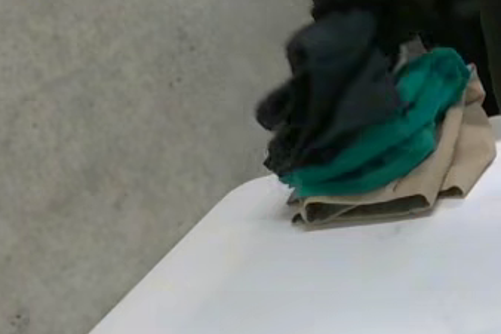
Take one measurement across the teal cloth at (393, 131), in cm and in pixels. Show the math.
Actual size ≈ 21.7 cm
Endpoints: (323, 195), (466, 66)
Size in pixels = √((466 − 323)² + (195 − 66)²) = 193 px
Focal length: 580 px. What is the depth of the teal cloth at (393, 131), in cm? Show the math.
Depth = focal length × actual size / size in pixels = 580 × 21.7 / 193 = 65.2 cm
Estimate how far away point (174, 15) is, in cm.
102.7
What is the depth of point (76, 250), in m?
0.762
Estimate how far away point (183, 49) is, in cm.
101.9
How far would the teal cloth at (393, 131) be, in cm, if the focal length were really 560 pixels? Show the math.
Depth = focal length × actual size / size in pixels = 560 × 21.7 / 193 = 63.0 cm
